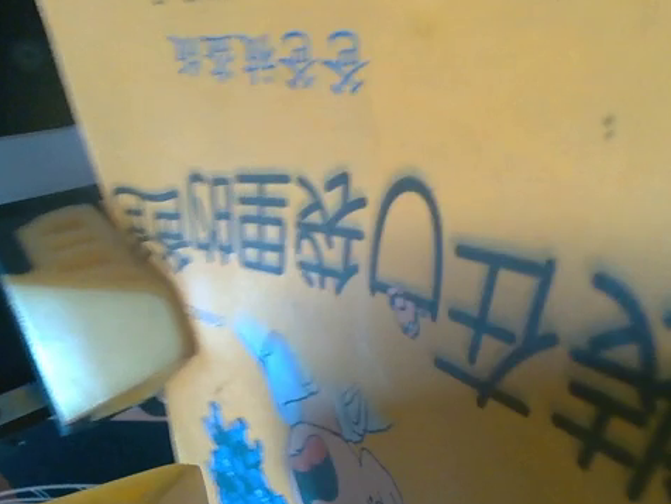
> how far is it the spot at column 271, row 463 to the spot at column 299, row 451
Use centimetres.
1.2 cm.
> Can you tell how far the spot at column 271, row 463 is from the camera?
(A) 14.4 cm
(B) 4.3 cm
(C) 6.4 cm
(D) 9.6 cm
(D)
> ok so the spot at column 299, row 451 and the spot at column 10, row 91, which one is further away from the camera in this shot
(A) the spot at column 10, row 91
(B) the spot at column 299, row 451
(A)
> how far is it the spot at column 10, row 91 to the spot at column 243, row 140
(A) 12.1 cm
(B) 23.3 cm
(A)
